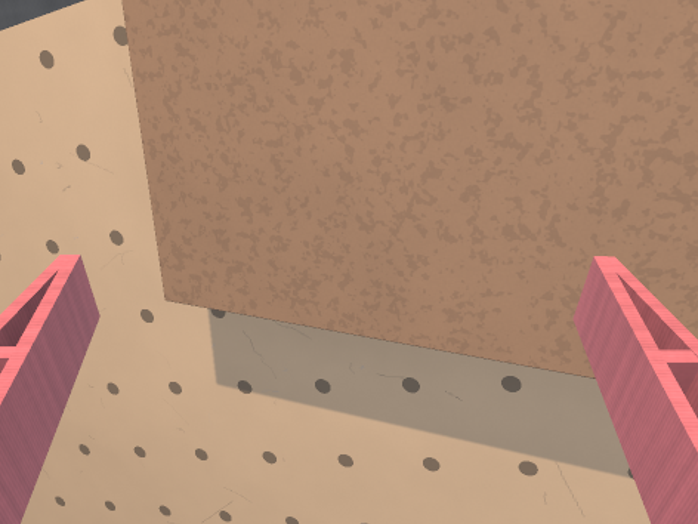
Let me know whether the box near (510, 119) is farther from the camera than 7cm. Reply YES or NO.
YES
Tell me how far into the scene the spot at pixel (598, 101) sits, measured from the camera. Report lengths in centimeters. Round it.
It's about 15cm away.
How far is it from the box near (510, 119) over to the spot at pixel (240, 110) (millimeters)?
78mm
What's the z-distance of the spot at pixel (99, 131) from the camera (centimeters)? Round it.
Maybe 24cm.
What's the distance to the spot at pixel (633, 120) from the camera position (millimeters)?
About 153mm from the camera.
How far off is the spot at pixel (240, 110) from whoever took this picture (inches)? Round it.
Approximately 7in.
